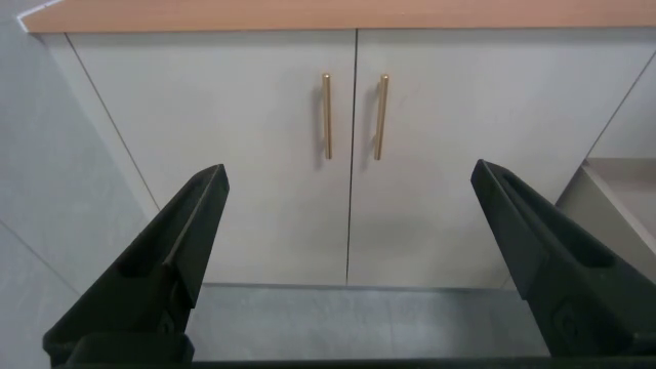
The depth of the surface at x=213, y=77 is 47 centimeters.
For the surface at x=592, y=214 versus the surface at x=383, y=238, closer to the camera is the surface at x=592, y=214.
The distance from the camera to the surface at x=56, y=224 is 48 centimeters.
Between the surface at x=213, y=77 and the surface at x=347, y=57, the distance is 19 centimeters.
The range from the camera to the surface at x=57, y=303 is 48 centimeters.
